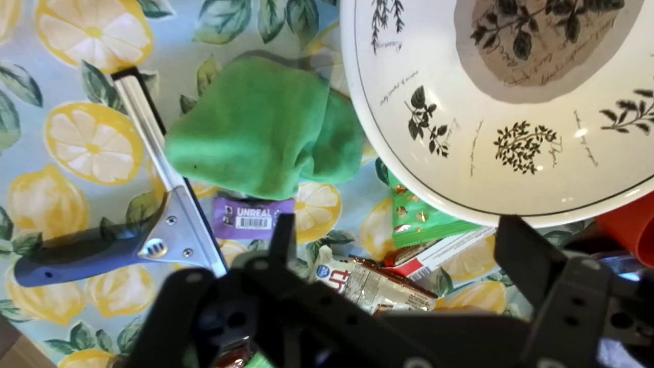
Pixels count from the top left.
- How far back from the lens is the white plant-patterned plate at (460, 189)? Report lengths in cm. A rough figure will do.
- ~31 cm
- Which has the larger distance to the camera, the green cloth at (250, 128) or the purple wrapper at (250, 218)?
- The purple wrapper
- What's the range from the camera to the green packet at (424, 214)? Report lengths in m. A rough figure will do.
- ~0.36 m
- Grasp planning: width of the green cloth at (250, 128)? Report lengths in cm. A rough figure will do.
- ~15 cm
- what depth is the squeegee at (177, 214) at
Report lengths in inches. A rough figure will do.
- ~13 in
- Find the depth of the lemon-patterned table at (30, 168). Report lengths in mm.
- ~321 mm
